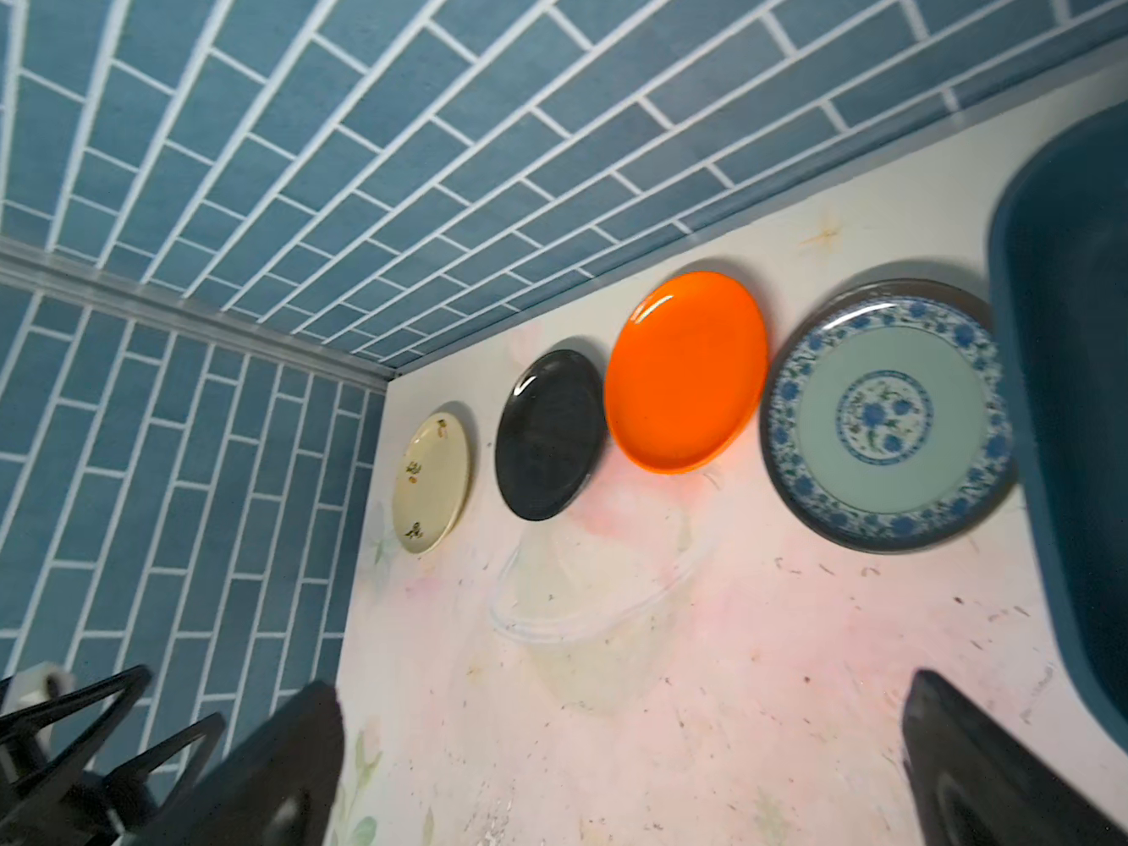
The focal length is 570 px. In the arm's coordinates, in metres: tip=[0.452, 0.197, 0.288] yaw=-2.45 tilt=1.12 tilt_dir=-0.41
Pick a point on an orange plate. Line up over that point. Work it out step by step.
Orange plate: pixel (686, 370)
Going straight down, the gripper lands at: (994, 687)
Offset right in the image: about -0.153 m
Offset up in the image: about 0.209 m
Image right, in the arm's axes = (cos(yaw), sin(yaw)) = (cos(-2.45), sin(-2.45)) = (-0.770, -0.638)
Image up, in the arm's axes = (-sin(yaw), cos(yaw)) = (0.638, -0.770)
Move = offset right * image right + offset up * image up = -0.153 * (-0.770, -0.638) + 0.209 * (0.638, -0.770) = (0.251, -0.063) m
Goal = tip + move = (0.452, 0.197) + (0.251, -0.063) = (0.703, 0.134) m
Distance to move = sqrt(0.251^2 + (-0.063)^2) = 0.259 m
Lined up before moving (within 0.02 m)? 0.259 >= 0.02, so no
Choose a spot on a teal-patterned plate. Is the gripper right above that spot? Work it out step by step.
Teal-patterned plate: pixel (883, 406)
Going straight down, the gripper lands at: (994, 687)
Offset right in the image: about -0.019 m
Offset up in the image: about 0.140 m
Image right, in the arm's axes = (cos(yaw), sin(yaw)) = (cos(-2.45), sin(-2.45)) = (-0.770, -0.638)
Image up, in the arm's axes = (-sin(yaw), cos(yaw)) = (0.638, -0.770)
Move = offset right * image right + offset up * image up = -0.019 * (-0.770, -0.638) + 0.140 * (0.638, -0.770) = (0.104, -0.096) m
Goal = tip + move = (0.452, 0.197) + (0.104, -0.096) = (0.556, 0.101) m
Distance to move = sqrt(0.104^2 + (-0.096)^2) = 0.142 m
Lined up (within 0.02 m)? 0.142 >= 0.02, so no
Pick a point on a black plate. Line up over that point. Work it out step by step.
Black plate: pixel (551, 427)
Going straight down, the gripper lands at: (994, 687)
Offset right in the image: about -0.308 m
Offset up in the image: about 0.205 m
Image right, in the arm's axes = (cos(yaw), sin(yaw)) = (cos(-2.45), sin(-2.45)) = (-0.770, -0.638)
Image up, in the arm's axes = (-sin(yaw), cos(yaw)) = (0.638, -0.770)
Move = offset right * image right + offset up * image up = -0.308 * (-0.770, -0.638) + 0.205 * (0.638, -0.770) = (0.368, 0.039) m
Goal = tip + move = (0.452, 0.197) + (0.368, 0.039) = (0.820, 0.236) m
Distance to move = sqrt(0.368^2 + 0.039^2) = 0.370 m
Lined up before moving (within 0.02 m)? 0.370 >= 0.02, so no
